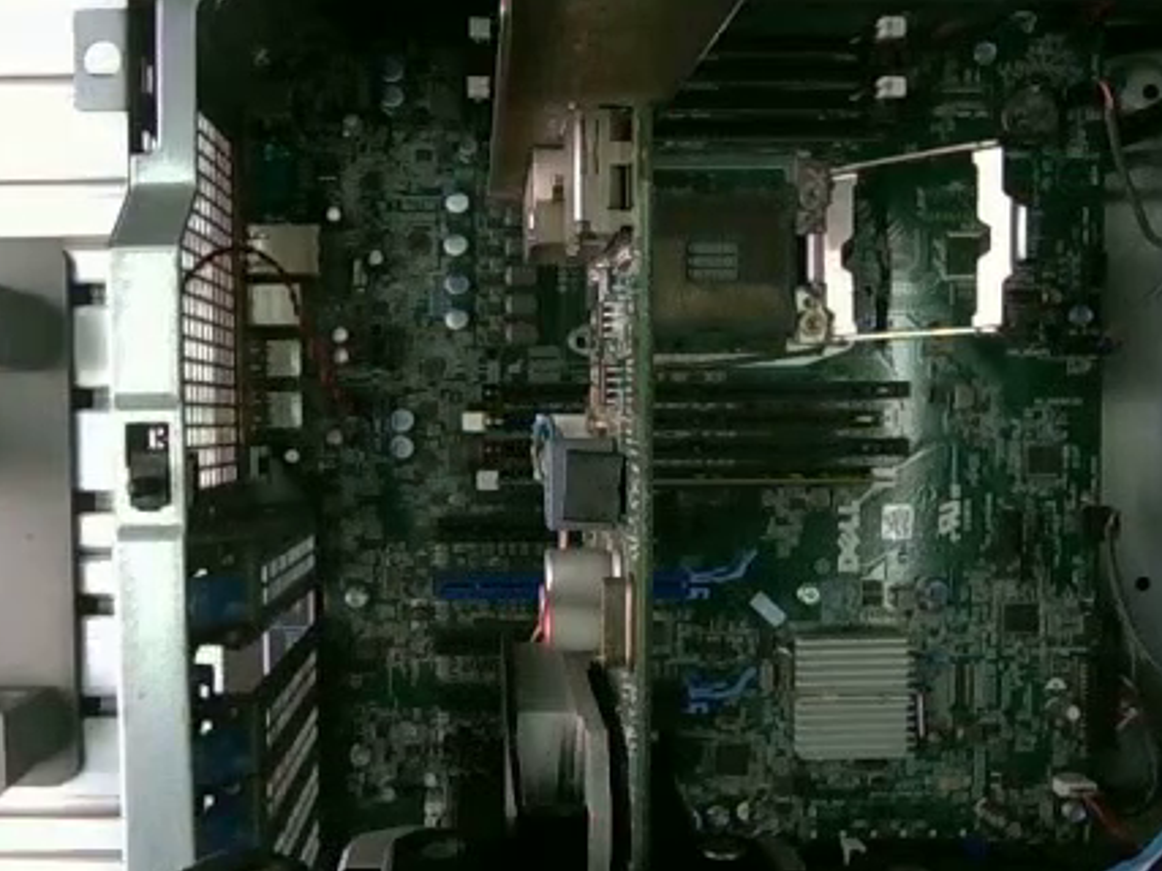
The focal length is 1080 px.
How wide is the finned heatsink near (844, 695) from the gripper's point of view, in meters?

I'd put it at 0.043 m.

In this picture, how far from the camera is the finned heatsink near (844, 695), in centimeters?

Maybe 38.6 cm.

